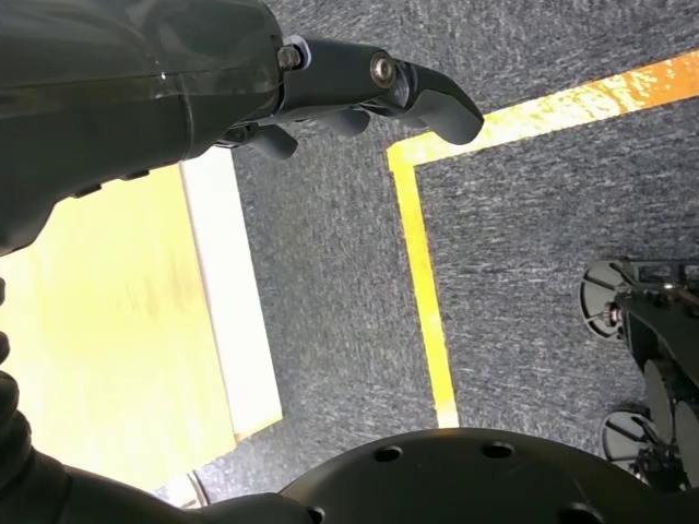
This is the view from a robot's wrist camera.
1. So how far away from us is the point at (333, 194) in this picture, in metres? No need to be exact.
about 0.70 metres
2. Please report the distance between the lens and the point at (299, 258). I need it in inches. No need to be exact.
about 31 inches
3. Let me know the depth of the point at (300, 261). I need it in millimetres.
about 785 millimetres
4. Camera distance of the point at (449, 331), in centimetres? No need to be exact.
about 60 centimetres
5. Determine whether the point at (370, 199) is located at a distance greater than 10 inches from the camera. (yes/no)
yes
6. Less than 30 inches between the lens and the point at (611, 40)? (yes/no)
yes
